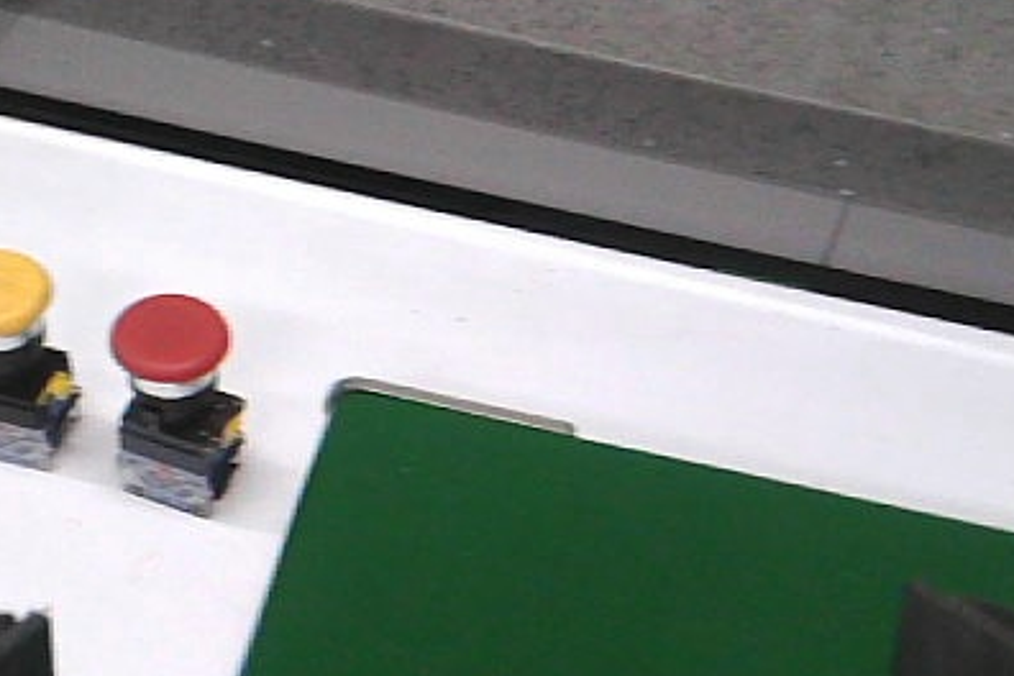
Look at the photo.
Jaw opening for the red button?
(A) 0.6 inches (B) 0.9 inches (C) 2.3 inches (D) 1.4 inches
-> (D)
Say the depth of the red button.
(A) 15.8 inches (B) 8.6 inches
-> (A)
